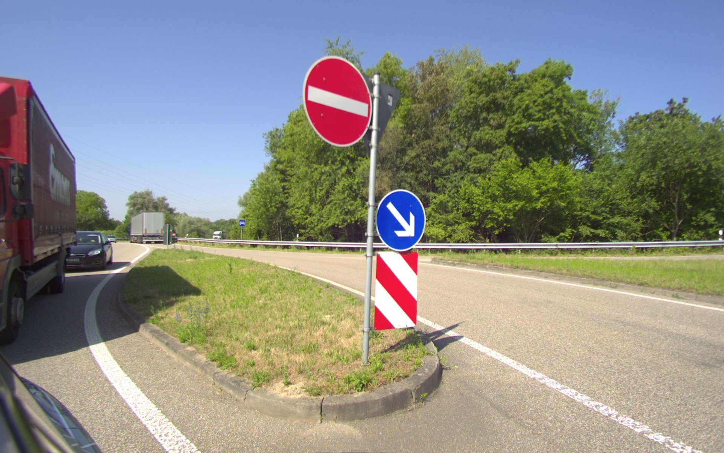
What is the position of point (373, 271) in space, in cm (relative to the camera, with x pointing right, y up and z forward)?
(60, -155, 1291)

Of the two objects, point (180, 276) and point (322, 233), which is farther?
point (322, 233)

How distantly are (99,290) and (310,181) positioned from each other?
25.5 m

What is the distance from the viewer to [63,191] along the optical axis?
894cm

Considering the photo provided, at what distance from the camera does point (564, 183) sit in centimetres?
2679

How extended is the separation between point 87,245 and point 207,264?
14.8 feet

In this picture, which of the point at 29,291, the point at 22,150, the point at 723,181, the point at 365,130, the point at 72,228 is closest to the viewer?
the point at 365,130

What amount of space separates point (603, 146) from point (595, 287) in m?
41.6

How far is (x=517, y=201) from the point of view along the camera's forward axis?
2659 cm

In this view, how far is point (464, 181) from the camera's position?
31.8 meters

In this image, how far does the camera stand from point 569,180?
86.6 feet

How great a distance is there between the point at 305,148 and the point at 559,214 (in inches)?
877

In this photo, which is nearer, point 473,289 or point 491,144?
point 473,289

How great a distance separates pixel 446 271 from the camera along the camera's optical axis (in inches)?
510

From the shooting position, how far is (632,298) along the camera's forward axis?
7567mm

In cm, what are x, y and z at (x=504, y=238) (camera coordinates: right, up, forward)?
(1394, -115, 3539)

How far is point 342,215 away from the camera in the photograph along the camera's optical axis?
31.6 metres

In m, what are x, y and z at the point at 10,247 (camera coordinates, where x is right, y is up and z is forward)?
(-4.74, -0.30, 5.16)

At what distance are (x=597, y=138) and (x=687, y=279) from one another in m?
42.0

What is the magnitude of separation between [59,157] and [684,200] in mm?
34096

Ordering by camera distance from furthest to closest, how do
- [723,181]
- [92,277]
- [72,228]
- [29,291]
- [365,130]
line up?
[723,181] → [92,277] → [72,228] → [29,291] → [365,130]

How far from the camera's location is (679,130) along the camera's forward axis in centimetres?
2563

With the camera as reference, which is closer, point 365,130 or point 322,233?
point 365,130
